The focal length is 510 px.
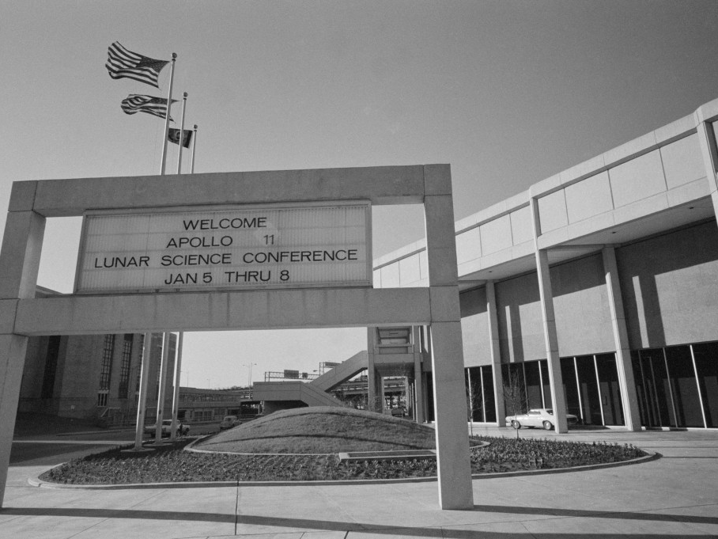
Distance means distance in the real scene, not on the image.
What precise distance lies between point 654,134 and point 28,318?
88.5 feet

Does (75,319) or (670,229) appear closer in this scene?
(75,319)

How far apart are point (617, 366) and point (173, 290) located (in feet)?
87.2

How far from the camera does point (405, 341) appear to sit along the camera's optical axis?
4790 cm

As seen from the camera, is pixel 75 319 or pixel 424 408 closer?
pixel 75 319

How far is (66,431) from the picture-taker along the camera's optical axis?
4959cm

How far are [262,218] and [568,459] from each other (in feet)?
36.5

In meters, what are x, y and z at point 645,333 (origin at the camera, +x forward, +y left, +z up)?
(28.43, -16.01, -3.58)

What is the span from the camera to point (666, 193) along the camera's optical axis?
24.1 m

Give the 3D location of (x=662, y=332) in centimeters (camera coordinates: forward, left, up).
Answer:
(2764, -1646, -339)

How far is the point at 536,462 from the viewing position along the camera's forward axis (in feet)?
46.4

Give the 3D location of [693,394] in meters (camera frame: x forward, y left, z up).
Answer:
(26.90, -17.68, -6.60)

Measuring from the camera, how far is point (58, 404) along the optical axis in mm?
61411

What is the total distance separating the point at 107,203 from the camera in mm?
11220

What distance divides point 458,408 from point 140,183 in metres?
8.33

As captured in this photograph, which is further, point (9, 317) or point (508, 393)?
point (508, 393)

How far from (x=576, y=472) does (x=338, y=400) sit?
41289mm

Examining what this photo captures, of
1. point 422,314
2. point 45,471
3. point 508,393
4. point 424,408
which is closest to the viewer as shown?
point 422,314

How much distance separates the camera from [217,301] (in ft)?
33.9

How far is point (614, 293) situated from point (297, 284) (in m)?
25.0

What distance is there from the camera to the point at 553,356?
28.9 meters

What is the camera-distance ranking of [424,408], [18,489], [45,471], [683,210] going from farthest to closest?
[424,408] > [683,210] > [45,471] > [18,489]

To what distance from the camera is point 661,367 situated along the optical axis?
28.3 m
